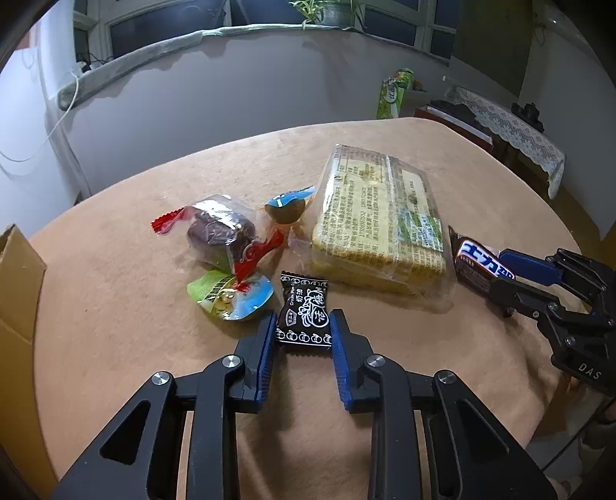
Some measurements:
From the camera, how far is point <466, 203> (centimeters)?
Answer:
From the viewpoint of this photo, point <466, 203> is 20.5 cm away.
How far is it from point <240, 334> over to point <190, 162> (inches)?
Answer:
The straight-line distance between point <240, 334> and point <190, 162> is 8.3 in.
